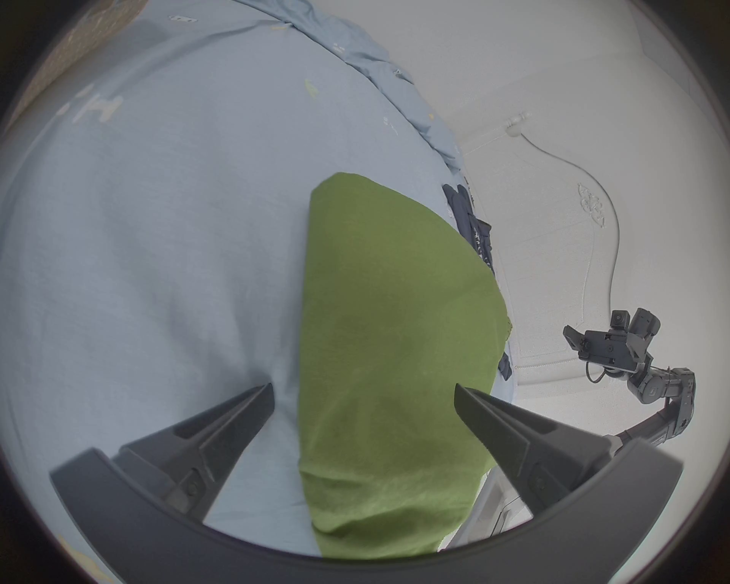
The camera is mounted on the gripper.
**How far back from the lens is the spot at pixel <241, 327>? Use cm.**
Approx. 8.1cm.

**How far is the spot at pixel <265, 242> from where the picture was taken? Use cm.**
Approx. 9.9cm.

**need distance the spot at pixel <399, 134> to the spot at pixel <205, 286>
Use cm.**
Approx. 45.5cm.

**The spot at pixel <447, 132> further away than the spot at pixel <205, 286>? Reply YES or NO.**
YES.

**Tell me the distance from the viewpoint to the spot at pixel <421, 148>. Use cm.**
Approx. 44.5cm.

**Report the depth value at the spot at pixel <289, 462>. Use cm.**
Approx. 7.5cm.

